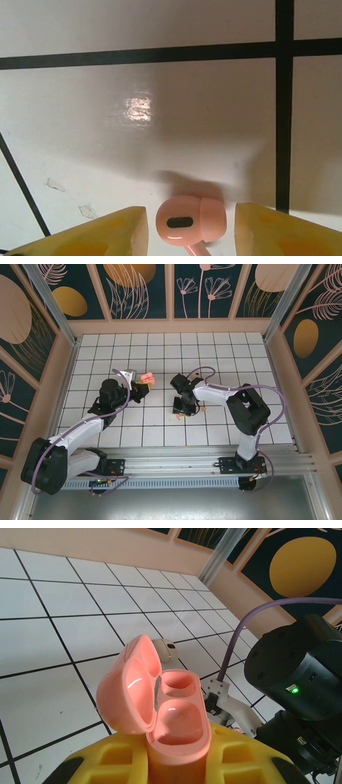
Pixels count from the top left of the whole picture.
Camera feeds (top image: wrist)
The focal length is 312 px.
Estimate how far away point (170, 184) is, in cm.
10.4
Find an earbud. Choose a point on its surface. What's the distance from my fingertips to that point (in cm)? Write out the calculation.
Where the fingertips would meet: pixel (190, 221), depth ~ 9.3 cm
Earbud: pixel (189, 220), depth ~ 9.8 cm
Forward = object depth - fingertip depth = 9.8 - 9.3 = 0.5 cm
Right of the fingertips ~ 0.0 cm
Down from the fingertips ~ 0.2 cm
Distance = sqrt(forward**2 + right**2 + down**2) = sqrt(0.5**2 + 0.0**2 + 0.2**2) = 0.5 cm
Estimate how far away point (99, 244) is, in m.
0.070
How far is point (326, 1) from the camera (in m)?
0.066
